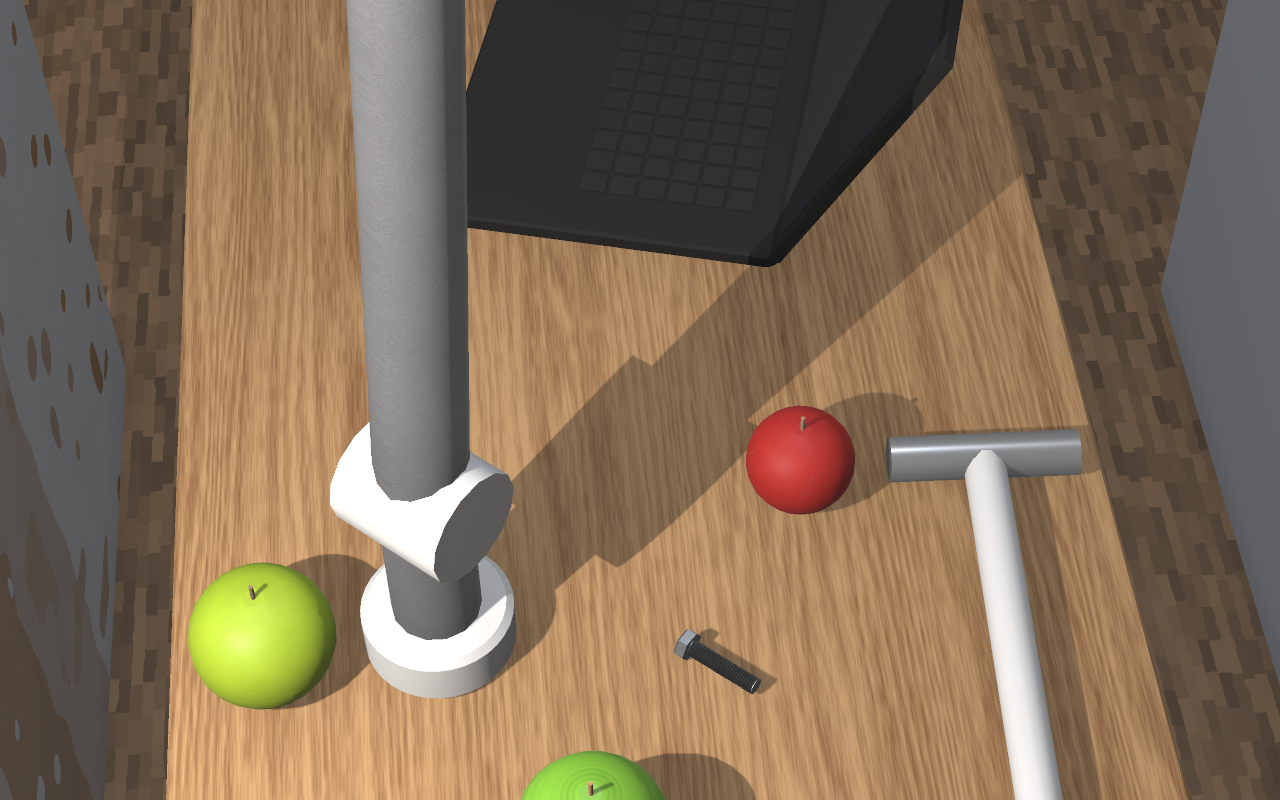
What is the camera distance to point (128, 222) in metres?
2.490

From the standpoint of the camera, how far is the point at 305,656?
129.3 cm

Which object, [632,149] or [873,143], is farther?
[632,149]

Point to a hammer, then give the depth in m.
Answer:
(1002, 571), 1.354 m

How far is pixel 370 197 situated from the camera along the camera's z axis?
42.63 inches

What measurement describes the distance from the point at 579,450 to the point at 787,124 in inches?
11.43

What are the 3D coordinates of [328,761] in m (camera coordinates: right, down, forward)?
(-0.168, 0.195, 1.313)

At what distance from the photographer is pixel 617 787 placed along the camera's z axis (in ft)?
3.997

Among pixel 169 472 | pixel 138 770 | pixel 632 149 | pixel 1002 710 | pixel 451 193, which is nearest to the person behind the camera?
pixel 451 193

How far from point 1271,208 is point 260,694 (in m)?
1.096

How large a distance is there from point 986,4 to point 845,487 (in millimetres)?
1402

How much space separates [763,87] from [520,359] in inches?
10.68

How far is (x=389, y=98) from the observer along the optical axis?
103.3 centimetres

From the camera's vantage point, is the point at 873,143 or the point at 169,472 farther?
the point at 169,472

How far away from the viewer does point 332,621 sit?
1316mm

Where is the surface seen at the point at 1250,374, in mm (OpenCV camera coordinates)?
(536, -22, 2141)

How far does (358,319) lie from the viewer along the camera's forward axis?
1.509m

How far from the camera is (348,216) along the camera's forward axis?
1563mm
